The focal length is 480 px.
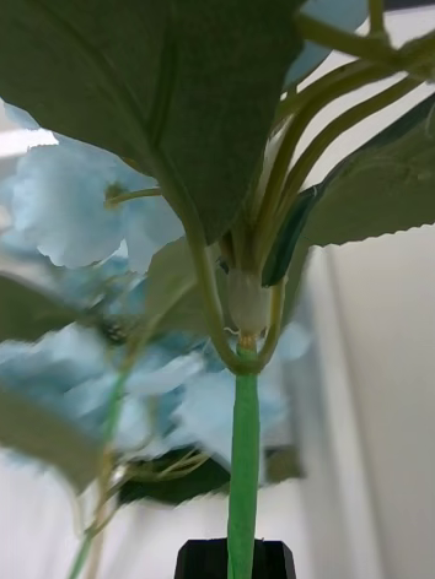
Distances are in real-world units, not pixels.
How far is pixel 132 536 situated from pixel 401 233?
0.269 metres

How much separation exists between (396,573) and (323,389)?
0.123m

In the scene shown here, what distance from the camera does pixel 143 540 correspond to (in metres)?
0.286

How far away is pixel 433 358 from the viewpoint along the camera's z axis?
1.017 ft

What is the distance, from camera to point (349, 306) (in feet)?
1.069

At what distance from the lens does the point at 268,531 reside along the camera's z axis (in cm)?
27.9

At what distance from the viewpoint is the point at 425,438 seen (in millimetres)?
296

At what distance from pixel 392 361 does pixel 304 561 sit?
0.446ft

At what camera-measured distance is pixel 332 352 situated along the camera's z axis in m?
0.278

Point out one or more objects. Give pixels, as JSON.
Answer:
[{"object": "blue petals", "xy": [69, 198]}, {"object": "thin green stem", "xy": [242, 461]}]

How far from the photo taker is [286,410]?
0.982 ft

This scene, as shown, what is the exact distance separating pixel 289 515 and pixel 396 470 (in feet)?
0.243

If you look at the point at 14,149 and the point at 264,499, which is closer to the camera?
the point at 14,149

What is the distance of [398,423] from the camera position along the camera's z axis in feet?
0.986

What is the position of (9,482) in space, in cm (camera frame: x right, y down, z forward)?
(-13.2, 12.3, 30.4)

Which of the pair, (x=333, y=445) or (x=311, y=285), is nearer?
(x=333, y=445)

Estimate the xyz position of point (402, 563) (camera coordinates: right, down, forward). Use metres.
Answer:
(0.112, 0.166, 0.276)

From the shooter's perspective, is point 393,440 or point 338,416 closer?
point 338,416
